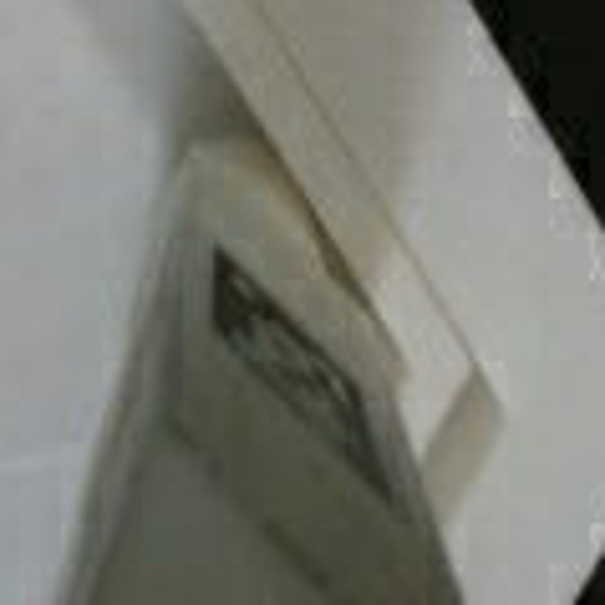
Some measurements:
In this image, the depth of the leg seen at (x=292, y=470) is roughly 2.6 in.
The camera is separated from pixel (x=221, y=68) by 5.3 in.
Seen from the camera, pixel (x=571, y=48) lies at a depth of 5.7 in.
The range from the camera to pixel (x=317, y=63) is 4.5 in.
